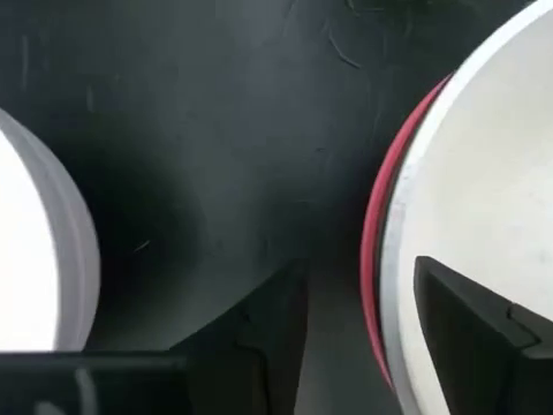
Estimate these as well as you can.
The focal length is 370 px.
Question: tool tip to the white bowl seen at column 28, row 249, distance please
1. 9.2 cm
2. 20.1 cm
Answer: 1.

